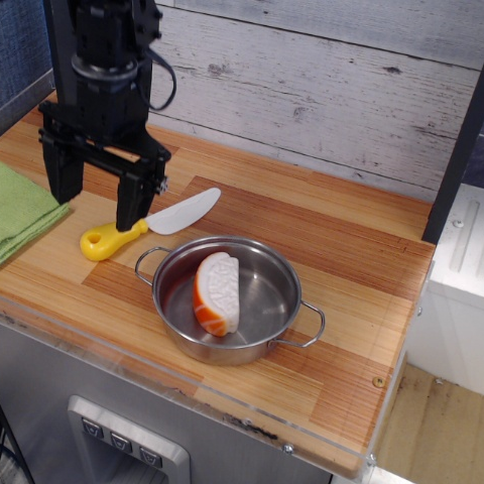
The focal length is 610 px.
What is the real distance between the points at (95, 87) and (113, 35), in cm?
3.5
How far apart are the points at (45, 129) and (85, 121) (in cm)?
4.8
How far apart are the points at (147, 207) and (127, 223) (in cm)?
2.2
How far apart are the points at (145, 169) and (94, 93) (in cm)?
5.6
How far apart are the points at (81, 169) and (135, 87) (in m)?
0.087
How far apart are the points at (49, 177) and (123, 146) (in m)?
0.073
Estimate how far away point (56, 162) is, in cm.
41.7
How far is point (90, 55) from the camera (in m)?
0.360
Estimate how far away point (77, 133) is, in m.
0.425
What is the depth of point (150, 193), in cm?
41.8
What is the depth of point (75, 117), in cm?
40.5
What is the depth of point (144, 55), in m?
0.389
